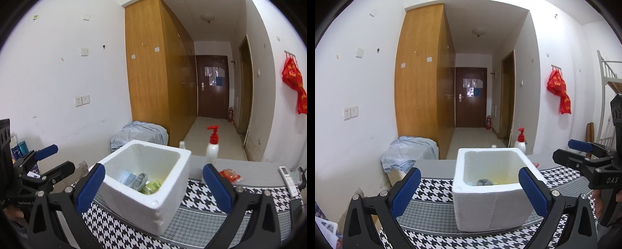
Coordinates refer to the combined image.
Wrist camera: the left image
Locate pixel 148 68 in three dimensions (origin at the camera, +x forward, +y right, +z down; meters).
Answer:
(1.344, -0.058, -0.779)

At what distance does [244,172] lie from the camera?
346 millimetres

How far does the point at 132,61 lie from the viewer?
4.580 ft

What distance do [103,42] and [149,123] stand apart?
4.136 ft

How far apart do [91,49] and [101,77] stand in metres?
0.362

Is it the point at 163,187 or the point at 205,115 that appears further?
the point at 205,115

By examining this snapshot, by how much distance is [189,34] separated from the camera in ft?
7.642

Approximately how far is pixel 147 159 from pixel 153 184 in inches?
3.08

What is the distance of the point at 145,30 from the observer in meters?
1.127

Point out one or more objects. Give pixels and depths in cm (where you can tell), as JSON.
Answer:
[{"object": "red packet", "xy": [229, 174], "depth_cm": 33.4}, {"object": "white remote", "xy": [287, 179]}, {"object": "light blue packet", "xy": [127, 176], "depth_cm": 30.4}, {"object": "grey sock", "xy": [141, 179], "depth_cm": 30.4}, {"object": "green packet", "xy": [152, 187], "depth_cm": 31.5}]

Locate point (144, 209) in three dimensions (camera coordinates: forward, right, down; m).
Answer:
(0.149, -0.015, 0.120)

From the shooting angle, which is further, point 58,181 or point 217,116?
point 217,116

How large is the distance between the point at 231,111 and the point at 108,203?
371.9cm

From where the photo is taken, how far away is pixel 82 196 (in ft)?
0.204

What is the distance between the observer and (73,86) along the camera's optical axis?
2.897 ft

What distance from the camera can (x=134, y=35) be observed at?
1.223 metres

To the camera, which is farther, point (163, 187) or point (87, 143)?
point (87, 143)

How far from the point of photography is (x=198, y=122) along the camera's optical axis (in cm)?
317.5
